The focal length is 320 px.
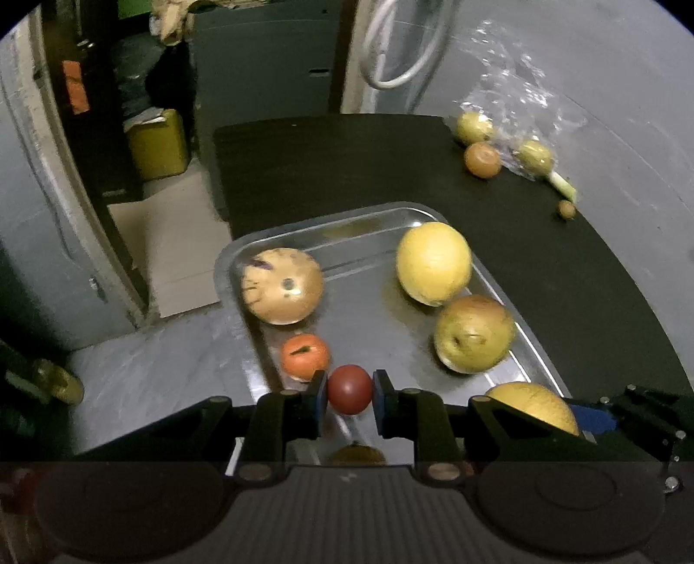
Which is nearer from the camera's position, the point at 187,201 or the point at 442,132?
the point at 442,132

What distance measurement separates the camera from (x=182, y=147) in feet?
4.250

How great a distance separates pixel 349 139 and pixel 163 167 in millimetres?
1396

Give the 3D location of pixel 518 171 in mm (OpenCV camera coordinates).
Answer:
(250, -194, 404)

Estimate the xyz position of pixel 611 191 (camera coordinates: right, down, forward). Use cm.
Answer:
(37.9, -16.0, 33.1)

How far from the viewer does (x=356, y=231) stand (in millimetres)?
272

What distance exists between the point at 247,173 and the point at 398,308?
21.1 cm

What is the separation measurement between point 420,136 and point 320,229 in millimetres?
263

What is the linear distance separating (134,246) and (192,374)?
655 millimetres

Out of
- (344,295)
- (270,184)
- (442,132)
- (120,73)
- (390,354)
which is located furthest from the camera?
(120,73)

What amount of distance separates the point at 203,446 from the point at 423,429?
0.058 meters

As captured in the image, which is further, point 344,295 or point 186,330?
point 186,330

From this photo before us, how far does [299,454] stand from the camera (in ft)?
0.526

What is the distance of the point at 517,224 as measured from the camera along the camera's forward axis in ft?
1.092

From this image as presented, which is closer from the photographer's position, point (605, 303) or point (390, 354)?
point (390, 354)

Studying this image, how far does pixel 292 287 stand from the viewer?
194 millimetres

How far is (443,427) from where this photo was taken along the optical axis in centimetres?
8.0

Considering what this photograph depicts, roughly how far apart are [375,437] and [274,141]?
1.113 feet

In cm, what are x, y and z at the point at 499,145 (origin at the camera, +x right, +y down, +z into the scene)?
(21.7, -22.6, 39.2)

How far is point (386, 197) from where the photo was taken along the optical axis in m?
0.316

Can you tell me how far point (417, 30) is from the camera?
0.510 metres

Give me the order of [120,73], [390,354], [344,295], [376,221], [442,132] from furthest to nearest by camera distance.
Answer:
[120,73] > [442,132] > [376,221] > [344,295] > [390,354]

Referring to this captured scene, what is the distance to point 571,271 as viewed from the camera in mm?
306
